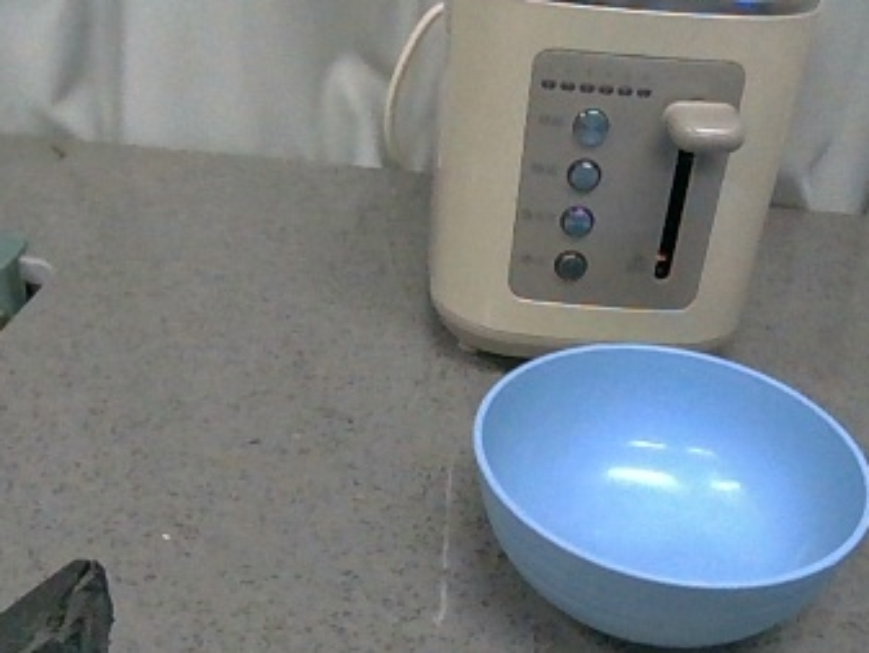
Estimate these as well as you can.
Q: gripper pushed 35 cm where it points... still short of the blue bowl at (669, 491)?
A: No
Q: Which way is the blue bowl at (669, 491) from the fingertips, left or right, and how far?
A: 3.4 in right
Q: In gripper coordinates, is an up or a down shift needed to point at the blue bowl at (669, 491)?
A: Down
